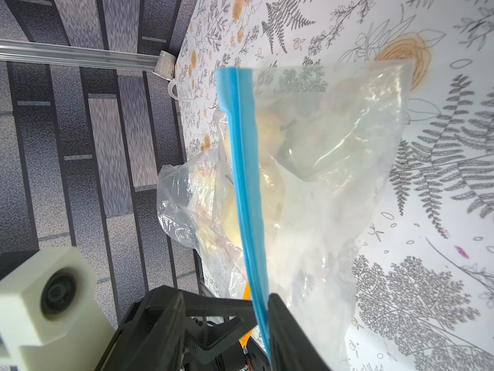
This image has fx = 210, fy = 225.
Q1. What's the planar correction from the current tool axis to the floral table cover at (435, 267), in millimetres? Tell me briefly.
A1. Shift 157 millimetres right and 31 millimetres down.

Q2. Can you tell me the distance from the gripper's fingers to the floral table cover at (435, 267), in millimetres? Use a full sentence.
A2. Measured at the fingertips, my distance to the floral table cover at (435, 267) is 168 millimetres.

